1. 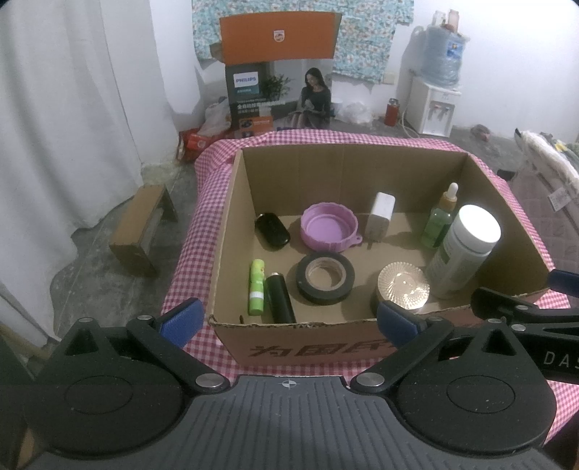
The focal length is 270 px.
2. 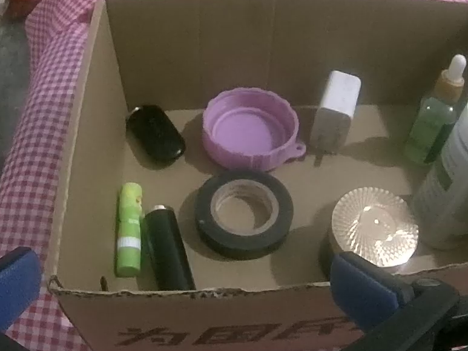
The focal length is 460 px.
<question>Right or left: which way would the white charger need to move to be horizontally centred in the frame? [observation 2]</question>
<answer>left</answer>
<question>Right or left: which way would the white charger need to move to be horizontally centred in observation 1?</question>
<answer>left</answer>
